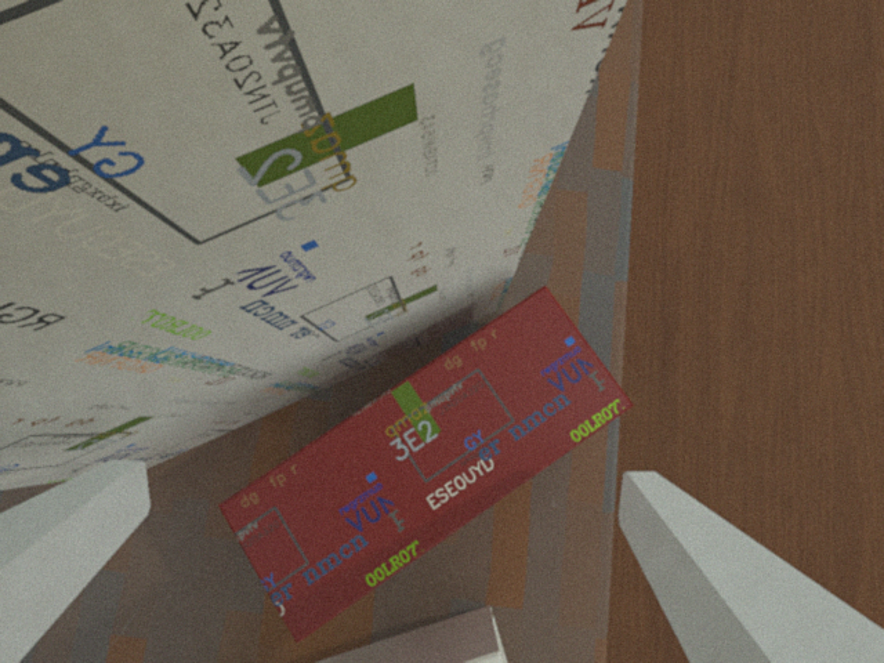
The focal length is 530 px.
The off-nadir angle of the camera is 10 degrees.
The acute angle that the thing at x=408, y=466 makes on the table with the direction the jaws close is 35 degrees.
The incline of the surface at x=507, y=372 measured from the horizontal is 0 degrees.
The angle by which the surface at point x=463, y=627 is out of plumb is 0 degrees.
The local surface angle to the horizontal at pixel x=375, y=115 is 90 degrees.
